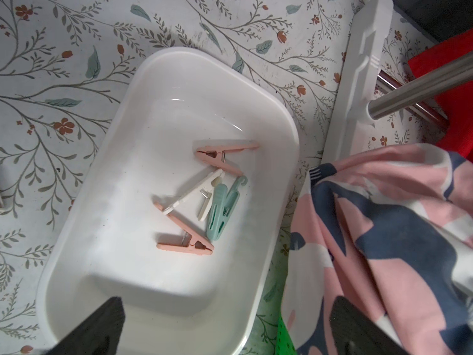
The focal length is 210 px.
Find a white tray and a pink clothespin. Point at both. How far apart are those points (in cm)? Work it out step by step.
White tray: at (191, 104), depth ≈ 23.7 cm
Pink clothespin: at (212, 154), depth ≈ 24.1 cm
Difference in the image plane ≈ 5.7 cm
Depth difference = 24.1 − 23.7 = 0.4 cm
Distance = √(difference in the image plane² + depth difference²) = √(5.7² + 0.4²) = 5.7 cm
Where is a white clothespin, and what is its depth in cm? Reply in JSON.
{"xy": [204, 188], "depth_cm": 23.5}
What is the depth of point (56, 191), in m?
0.197
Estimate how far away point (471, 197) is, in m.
0.148
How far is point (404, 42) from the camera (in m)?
0.382
